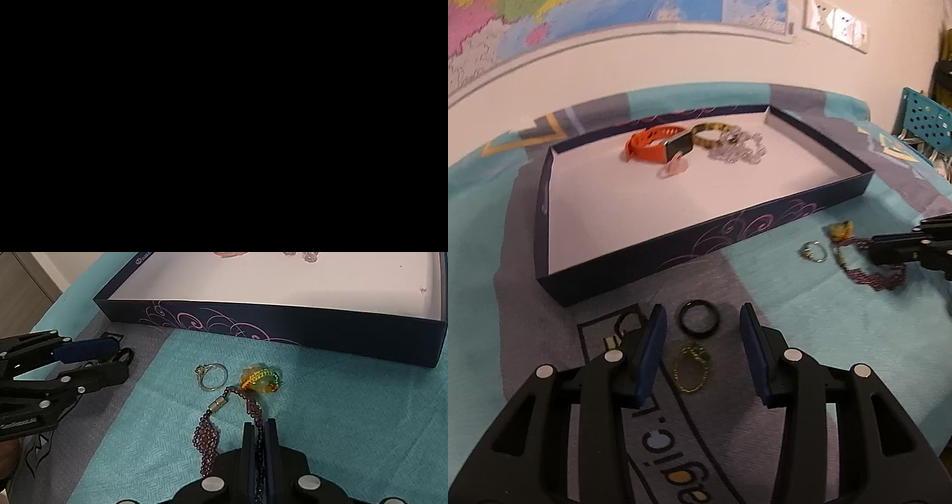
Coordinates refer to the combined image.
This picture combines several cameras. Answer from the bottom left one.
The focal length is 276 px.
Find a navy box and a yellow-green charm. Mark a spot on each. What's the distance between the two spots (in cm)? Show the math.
Navy box: at (299, 339), depth ~ 14.9 cm
Yellow-green charm: at (261, 382), depth ~ 13.9 cm
Gap across the image ~ 3.1 cm
Depth gap = 14.9 - 13.9 = 1.0 cm
Straight-line distance = sqrt(gap across the image**2 + depth gap**2) = sqrt(3.1**2 + 1.0**2) = 3.3 cm
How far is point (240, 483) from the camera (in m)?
0.081
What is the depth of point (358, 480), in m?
0.100
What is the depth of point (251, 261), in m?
0.231
